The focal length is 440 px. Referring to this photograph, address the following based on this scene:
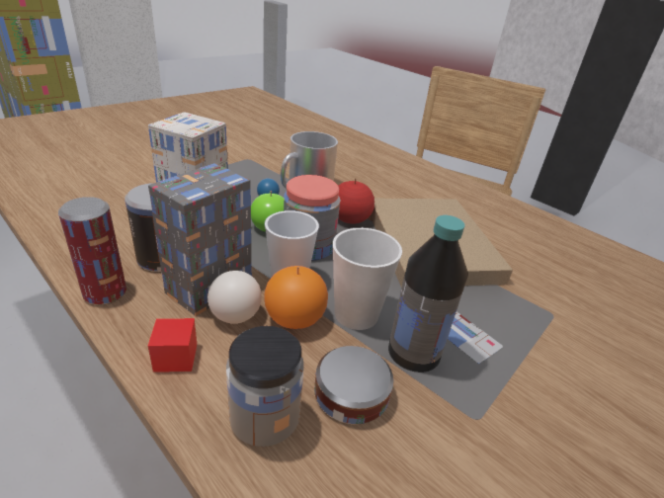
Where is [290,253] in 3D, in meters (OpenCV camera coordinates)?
(-0.054, 0.006, 0.587)

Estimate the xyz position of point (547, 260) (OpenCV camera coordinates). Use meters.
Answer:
(0.376, 0.020, 0.769)

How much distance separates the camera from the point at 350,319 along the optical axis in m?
0.575

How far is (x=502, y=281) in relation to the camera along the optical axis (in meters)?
0.692

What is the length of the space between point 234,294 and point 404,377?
0.225 metres

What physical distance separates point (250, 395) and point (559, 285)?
548mm

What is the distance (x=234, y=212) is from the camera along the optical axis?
21.90 inches

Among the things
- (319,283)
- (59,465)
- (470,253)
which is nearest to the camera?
(319,283)

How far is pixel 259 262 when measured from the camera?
68.9 cm

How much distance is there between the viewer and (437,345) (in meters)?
0.513

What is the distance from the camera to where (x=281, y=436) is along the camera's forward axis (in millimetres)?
433

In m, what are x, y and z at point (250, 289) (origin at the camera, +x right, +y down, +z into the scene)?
(-0.100, 0.049, 0.547)

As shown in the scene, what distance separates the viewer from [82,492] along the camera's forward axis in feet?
3.692

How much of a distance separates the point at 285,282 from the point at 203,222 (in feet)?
0.390

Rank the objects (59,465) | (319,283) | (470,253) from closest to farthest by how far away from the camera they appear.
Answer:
(319,283), (470,253), (59,465)

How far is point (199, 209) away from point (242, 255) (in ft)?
0.371

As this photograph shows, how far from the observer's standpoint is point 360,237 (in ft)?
1.920

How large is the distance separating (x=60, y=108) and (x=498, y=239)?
210.4 cm

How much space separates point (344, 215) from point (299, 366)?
406mm

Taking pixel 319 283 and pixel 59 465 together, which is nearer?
pixel 319 283

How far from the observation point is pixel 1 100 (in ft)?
7.517
